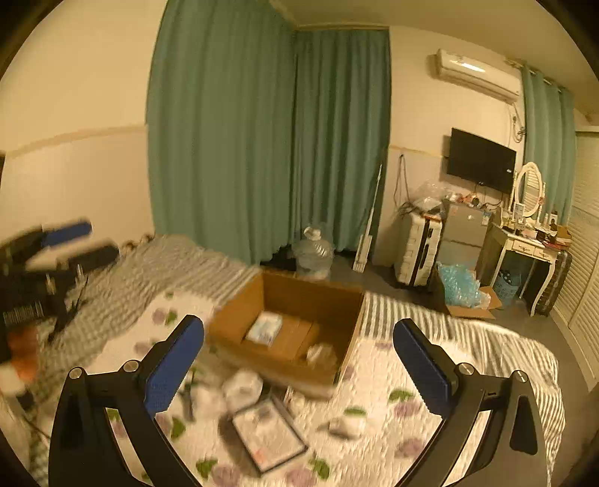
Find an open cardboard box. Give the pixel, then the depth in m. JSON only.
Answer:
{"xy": [321, 299], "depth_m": 0.456}

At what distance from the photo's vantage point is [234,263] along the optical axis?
2.348 feet

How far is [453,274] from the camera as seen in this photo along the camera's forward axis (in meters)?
1.327

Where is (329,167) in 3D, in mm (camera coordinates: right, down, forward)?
(290, -811, 2116)

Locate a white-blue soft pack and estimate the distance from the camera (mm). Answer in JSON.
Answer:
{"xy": [264, 328], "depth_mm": 446}

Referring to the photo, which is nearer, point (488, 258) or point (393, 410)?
point (393, 410)

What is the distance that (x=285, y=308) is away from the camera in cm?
50.2

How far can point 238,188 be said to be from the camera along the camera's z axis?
148.7cm

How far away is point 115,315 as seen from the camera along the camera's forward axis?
16.36 inches

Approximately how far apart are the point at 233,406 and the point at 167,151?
105.9cm

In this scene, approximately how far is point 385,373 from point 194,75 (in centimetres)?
141.2

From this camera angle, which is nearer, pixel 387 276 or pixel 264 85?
pixel 264 85

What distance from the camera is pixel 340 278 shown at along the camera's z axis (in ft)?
6.487

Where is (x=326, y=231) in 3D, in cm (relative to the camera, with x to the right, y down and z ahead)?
(27.9, -20.2, 233.4)

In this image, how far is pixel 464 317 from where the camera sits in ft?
3.833

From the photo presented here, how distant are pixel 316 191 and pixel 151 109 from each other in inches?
68.89

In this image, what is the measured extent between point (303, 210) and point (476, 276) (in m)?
1.891

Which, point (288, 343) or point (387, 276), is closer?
point (288, 343)

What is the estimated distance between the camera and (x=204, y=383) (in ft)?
1.092

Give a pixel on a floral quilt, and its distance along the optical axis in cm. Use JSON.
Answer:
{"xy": [381, 378], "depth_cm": 35.3}

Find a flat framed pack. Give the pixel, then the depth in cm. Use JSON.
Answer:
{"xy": [268, 432], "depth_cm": 24.0}
